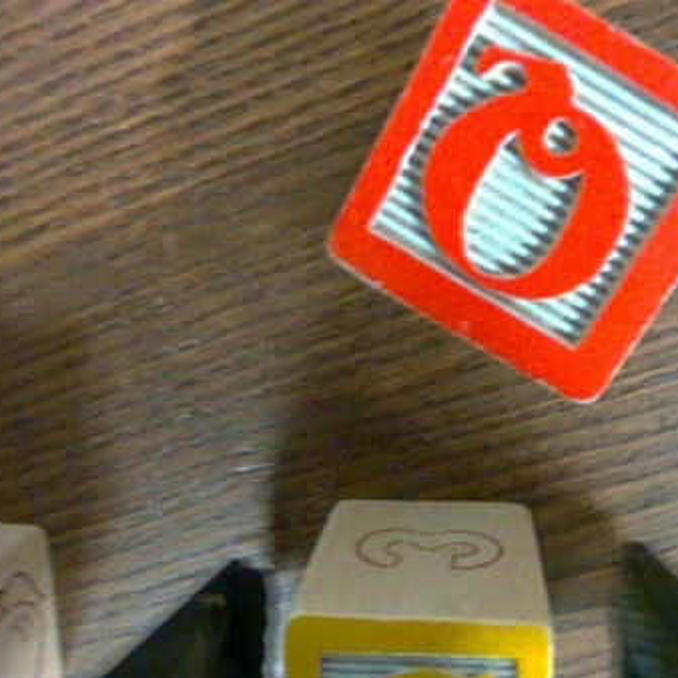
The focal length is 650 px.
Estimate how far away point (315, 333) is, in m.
0.095
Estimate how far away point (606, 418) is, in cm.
9.4
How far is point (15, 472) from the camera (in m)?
0.104
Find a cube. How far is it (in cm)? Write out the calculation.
Pixel: (422, 628)
Opposite edges: (295, 611), (548, 611)
Apparent span = 548 − 295 = 253 px
Actual span ≈ 2.7 cm
Depth = focal length × actual span / apparent span = 650 × 2.7 / 253 = 6.9 cm
